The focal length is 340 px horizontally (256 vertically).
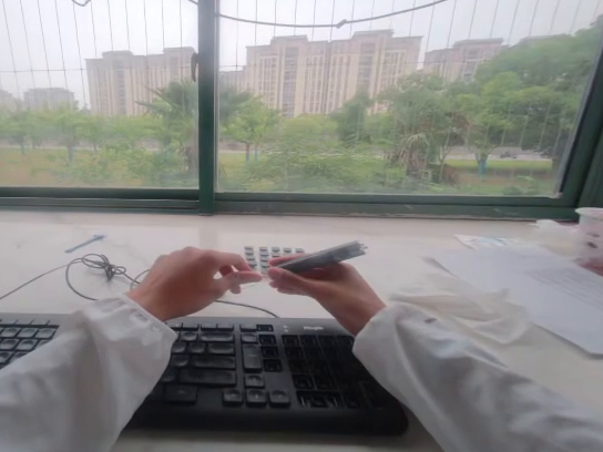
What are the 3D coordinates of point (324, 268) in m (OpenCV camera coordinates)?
(0.021, 0.061, 0.410)

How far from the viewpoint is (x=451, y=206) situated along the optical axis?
103.2 cm

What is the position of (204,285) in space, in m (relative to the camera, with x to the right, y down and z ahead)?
(-0.098, 0.079, 0.346)

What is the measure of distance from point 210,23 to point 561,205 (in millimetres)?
1071

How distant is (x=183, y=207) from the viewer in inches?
35.77

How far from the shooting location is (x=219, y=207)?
36.47 inches

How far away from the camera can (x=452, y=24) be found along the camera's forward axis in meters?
5.210

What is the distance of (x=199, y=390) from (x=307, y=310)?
197 mm

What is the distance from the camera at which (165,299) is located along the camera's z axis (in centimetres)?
31.3

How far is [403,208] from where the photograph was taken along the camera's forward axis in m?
1.001

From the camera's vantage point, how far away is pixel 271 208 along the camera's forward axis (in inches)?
36.63

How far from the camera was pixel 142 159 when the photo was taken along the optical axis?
5.664m

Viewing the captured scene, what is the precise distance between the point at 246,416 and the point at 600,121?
3.728 ft

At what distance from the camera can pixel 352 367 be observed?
0.372m

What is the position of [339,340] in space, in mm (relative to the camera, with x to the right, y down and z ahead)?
(34, 155, 405)

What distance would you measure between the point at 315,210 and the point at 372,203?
14.7cm
